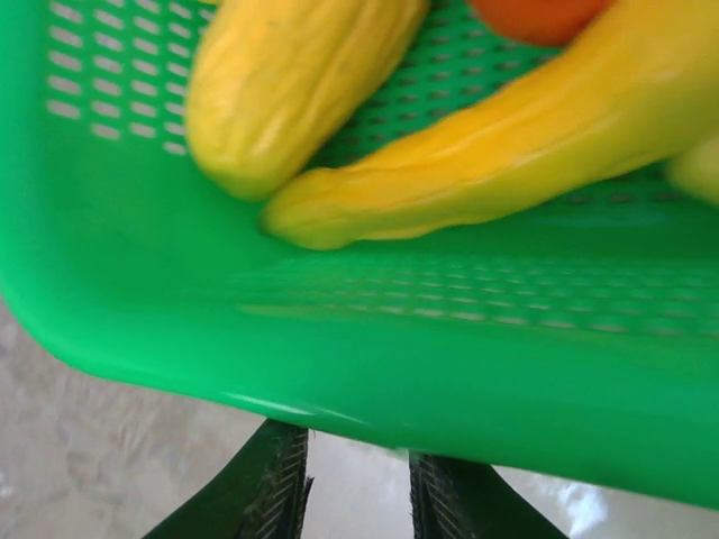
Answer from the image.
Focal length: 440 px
(1) If you stretched a string from pixel (110, 247) straight to pixel (311, 210), how long would it be?
Solution: 6.1cm
(2) Range to pixel (110, 247)?
Solution: 13.0cm
(3) From the camera's point of view, is pixel (225, 23) more than 30cm away? True or false?
Solution: false
(4) Give me the depth of pixel (54, 158).
Solution: 12.8cm
(5) Estimate the distance from the camera to pixel (311, 210).
Solution: 14.6cm
(6) What is the Euclidean distance between pixel (245, 107) and pixel (607, 227)?
Solution: 11.6cm
(7) How much distance separates the camera from pixel (607, 227)?
Solution: 13.5cm
(8) Along the viewing direction, how far away is pixel (102, 168)?
Solution: 13.7cm
